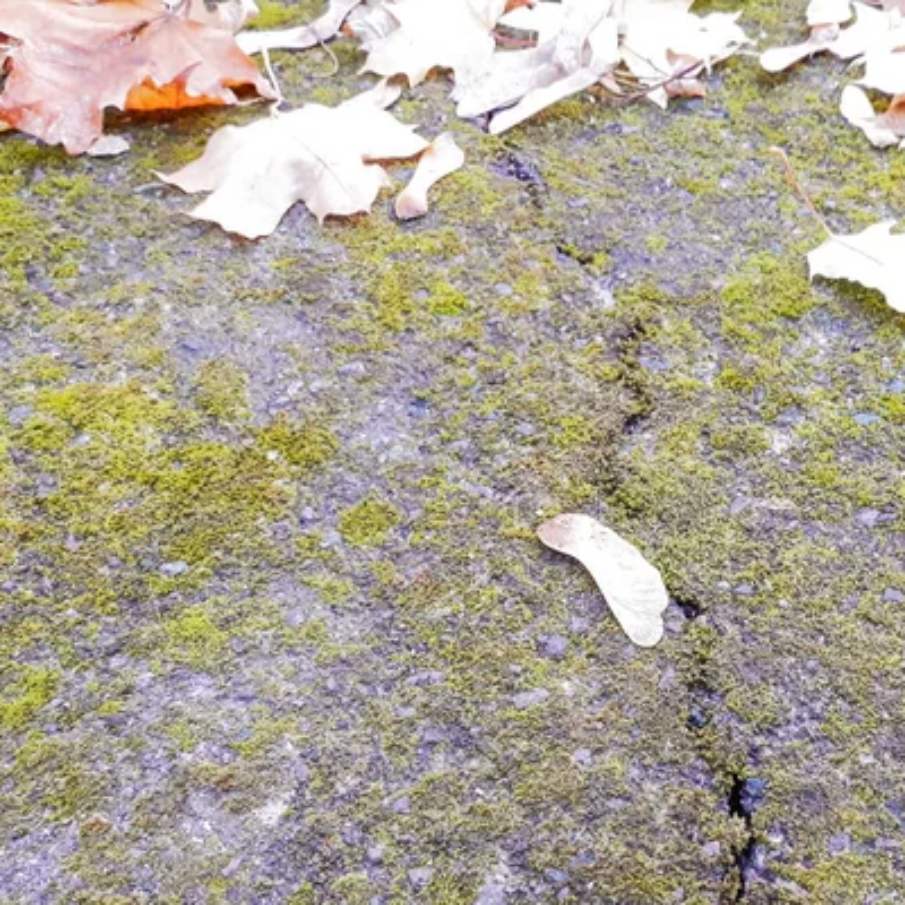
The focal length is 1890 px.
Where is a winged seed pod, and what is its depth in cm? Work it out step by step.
Position in the image: (614, 573)
Opposite edges: (562, 516), (661, 639)
Apparent span = sqrt((661 - 562)^2 + (639 - 516)^2) = 158 px
True span ≈ 3.6 cm
Distance = focal length * true span / apparent span = 1890 * 3.6 / 158 = 43.1 cm
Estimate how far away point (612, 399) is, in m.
0.469
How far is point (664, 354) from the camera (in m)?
0.480
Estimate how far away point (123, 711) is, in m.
0.407
